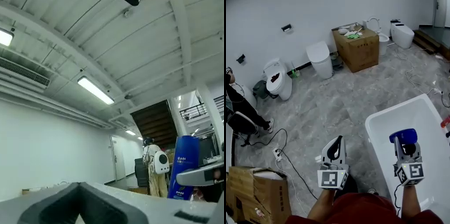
how far away is the point at column 8, row 118 from the camera in this shot
5.0 feet
The point at column 38, row 175 or the point at column 145, row 188, farther from camera?
The point at column 145, row 188
depth from camera for the point at column 144, row 119
14.2 feet
Depth estimate for the point at column 148, row 188, please.
7.5 feet
For my depth test, please say which of the point at column 121, row 179 and the point at column 23, row 165 is the farther object.
The point at column 121, row 179
